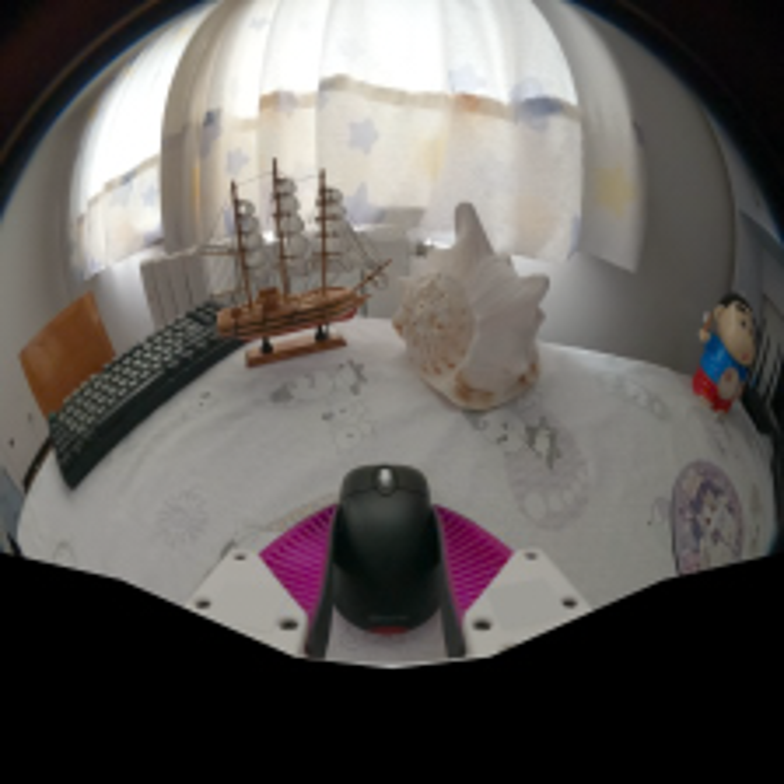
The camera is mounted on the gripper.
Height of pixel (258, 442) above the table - 0.0 inches
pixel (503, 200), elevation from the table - 7.9 inches
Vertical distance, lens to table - 7.9 inches
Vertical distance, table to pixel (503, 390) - 0.6 inches
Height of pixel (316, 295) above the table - 2.8 inches
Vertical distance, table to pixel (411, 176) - 9.0 inches
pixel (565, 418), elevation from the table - 0.0 inches
